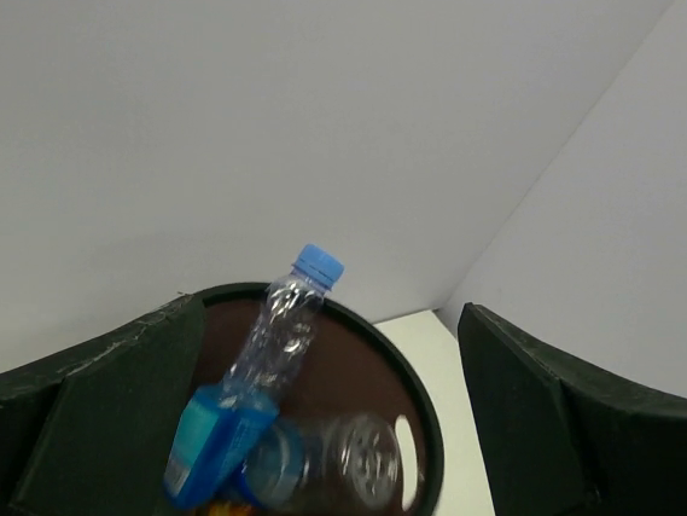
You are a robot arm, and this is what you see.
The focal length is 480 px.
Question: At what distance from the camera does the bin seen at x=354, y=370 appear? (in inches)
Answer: 14.1 inches or so.

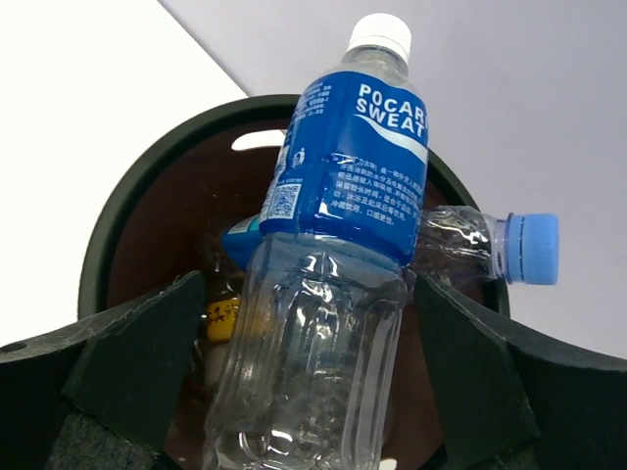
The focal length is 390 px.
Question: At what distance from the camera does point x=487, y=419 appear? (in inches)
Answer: 3.3 inches or so.

